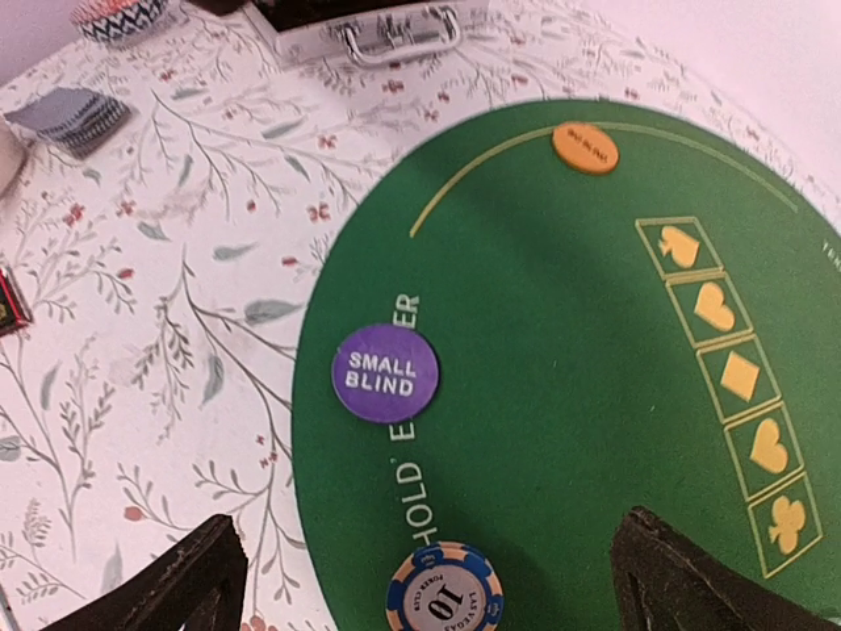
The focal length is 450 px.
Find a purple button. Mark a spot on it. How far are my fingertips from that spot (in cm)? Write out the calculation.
Where the fingertips would meet: at (428, 542), depth ≈ 9.3 cm
Purple button: at (384, 364), depth ≈ 19.7 cm
Ahead = object depth - fingertip depth = 19.7 - 9.3 = 10.4 cm
Right of the fingertips ≈ -1.8 cm
Down from the fingertips ≈ -2.9 cm
Distance = sqrt(ahead^2 + right^2 + down^2) = sqrt(10.4^2 + (-1.8)^2 + (-2.9)^2) = 10.9 cm
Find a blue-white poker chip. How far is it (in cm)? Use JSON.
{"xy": [444, 588], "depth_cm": 13.1}
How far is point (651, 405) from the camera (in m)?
0.200
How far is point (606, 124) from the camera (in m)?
0.305
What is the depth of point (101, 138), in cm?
26.6
